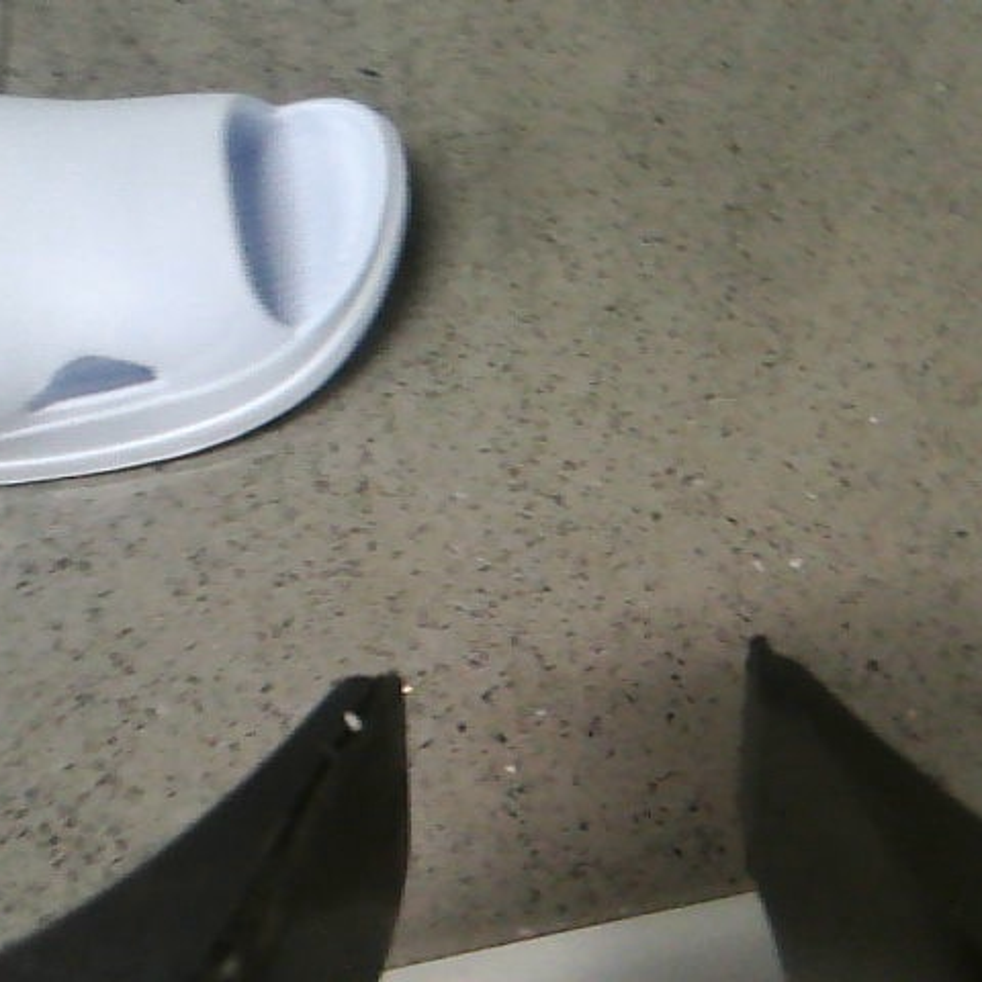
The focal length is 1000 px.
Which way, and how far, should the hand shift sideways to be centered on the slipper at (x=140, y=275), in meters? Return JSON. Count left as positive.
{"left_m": 0.107}
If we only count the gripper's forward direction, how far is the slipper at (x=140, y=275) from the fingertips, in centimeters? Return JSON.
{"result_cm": 15.6}
